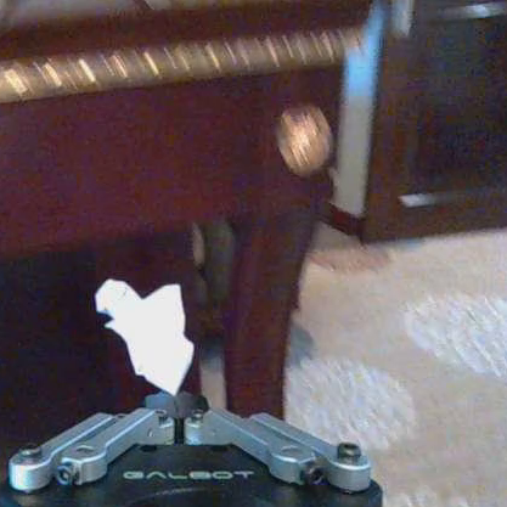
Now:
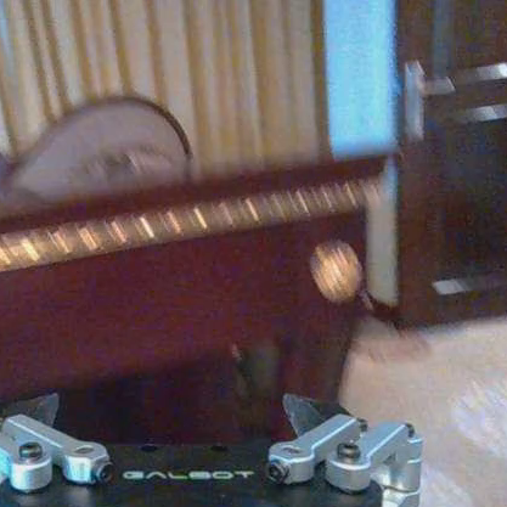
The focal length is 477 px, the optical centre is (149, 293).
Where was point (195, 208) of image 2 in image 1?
[145, 50]
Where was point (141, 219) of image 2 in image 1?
[80, 60]
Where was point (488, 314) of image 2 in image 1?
[449, 229]
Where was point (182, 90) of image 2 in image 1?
out of view
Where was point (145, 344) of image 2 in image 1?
[86, 215]
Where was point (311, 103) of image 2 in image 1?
out of view
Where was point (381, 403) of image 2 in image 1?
[338, 311]
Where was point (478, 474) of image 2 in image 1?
[421, 376]
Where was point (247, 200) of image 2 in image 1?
[207, 43]
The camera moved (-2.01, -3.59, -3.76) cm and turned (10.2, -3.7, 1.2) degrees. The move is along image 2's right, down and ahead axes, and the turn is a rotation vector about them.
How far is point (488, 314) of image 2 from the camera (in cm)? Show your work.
Match in image 1: (449, 229)
Lens distortion: small
Corrected for the turn = (449, 229) rotated by (-10.2, 3.7, -1.2) degrees = (490, 307)
Disparity in y = 307 - 314 = -7 px, too small to triangulate
Depth by eye ~ 187.9 cm
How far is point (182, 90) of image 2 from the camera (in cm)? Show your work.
Match in image 1: out of view, so can't triangulate
Depth by eye ~ 241.3 cm
